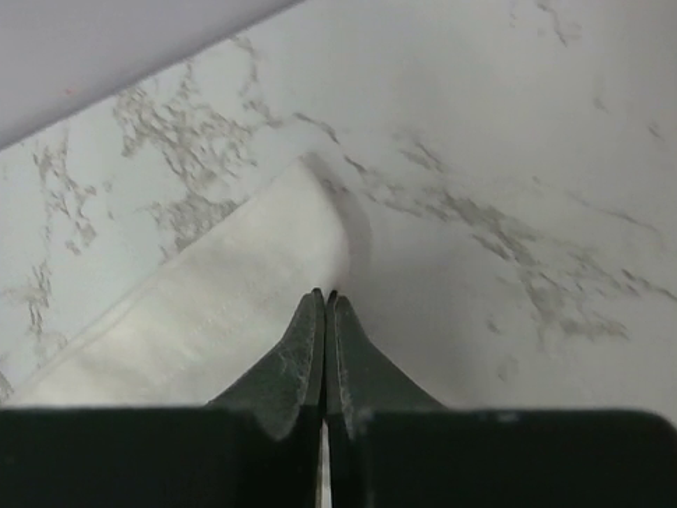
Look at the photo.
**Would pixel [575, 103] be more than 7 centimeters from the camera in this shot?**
yes

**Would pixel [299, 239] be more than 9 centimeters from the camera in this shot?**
yes

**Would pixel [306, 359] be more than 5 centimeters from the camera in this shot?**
yes

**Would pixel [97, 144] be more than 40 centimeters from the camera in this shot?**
no

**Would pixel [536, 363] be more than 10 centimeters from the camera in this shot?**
yes

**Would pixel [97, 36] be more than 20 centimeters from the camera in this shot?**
no

